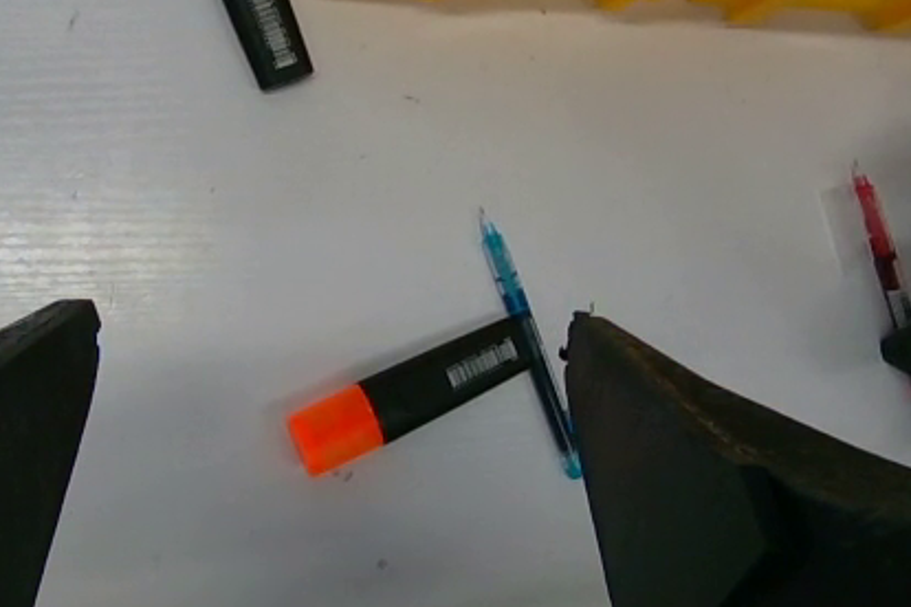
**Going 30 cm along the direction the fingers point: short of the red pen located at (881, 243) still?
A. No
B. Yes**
A

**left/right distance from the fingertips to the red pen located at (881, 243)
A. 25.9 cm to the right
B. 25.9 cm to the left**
A

